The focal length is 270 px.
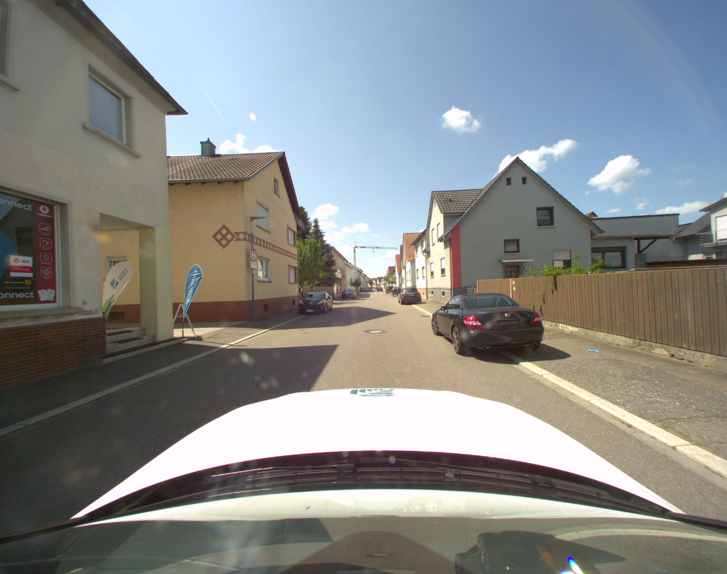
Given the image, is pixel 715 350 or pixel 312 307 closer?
pixel 715 350

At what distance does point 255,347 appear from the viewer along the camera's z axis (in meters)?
7.40

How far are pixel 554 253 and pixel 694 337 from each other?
15.5 metres

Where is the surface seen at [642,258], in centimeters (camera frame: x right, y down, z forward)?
(2215, -216, 2200)

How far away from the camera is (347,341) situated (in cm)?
742

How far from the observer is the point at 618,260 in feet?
66.7

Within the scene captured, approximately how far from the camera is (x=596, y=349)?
18.6ft

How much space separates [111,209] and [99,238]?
0.76 metres

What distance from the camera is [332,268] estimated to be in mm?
40596

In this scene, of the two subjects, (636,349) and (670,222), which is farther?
(670,222)

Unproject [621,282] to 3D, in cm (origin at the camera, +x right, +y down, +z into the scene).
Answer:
(549, -7, 591)

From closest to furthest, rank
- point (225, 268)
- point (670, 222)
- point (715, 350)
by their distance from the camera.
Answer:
point (715, 350) → point (225, 268) → point (670, 222)

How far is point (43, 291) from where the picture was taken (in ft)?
18.1

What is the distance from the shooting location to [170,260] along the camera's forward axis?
8021 mm

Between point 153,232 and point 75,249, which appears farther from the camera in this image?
point 153,232

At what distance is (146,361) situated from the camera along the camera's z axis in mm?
5907

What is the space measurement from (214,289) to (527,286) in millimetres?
13100

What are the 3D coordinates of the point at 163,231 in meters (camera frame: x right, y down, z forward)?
(-5.90, -1.54, 7.84)

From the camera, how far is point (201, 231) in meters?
12.6

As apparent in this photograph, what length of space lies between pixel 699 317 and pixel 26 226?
15624 mm

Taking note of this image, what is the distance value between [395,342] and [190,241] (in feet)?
35.8

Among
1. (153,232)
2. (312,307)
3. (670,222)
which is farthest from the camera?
(670,222)

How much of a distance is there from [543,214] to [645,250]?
11116mm
